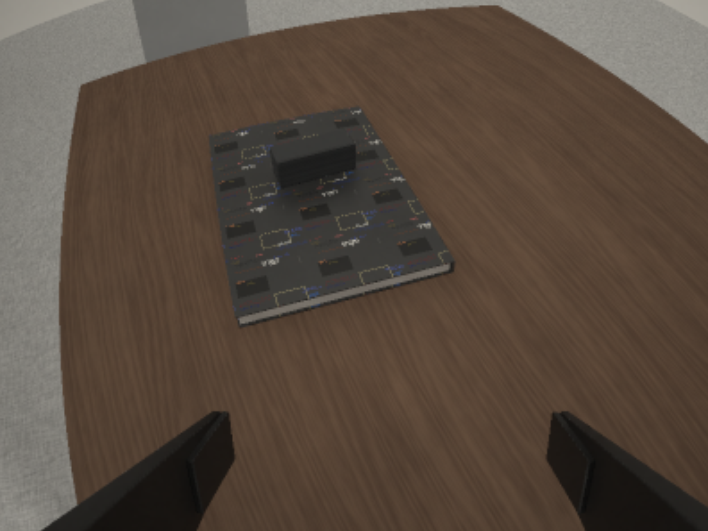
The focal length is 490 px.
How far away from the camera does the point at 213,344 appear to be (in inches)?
10.87

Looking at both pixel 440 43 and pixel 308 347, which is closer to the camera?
pixel 308 347

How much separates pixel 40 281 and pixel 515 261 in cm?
154.4

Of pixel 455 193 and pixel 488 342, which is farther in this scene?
pixel 455 193

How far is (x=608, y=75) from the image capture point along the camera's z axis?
0.525 metres

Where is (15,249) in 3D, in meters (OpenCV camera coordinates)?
(-1.229, -0.070, 1.466)

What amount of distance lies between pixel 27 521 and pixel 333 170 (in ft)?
3.734

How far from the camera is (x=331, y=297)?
0.959ft

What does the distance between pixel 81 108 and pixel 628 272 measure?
580mm

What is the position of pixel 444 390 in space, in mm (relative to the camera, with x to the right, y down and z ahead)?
(48, 68, 252)

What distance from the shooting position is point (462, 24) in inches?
24.34

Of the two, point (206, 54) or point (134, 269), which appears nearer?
point (134, 269)

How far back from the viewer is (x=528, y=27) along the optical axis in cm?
62.4

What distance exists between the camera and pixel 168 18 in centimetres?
224.5

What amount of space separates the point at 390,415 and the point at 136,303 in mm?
179

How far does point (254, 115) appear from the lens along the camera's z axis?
44.6 cm

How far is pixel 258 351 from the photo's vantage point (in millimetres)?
272
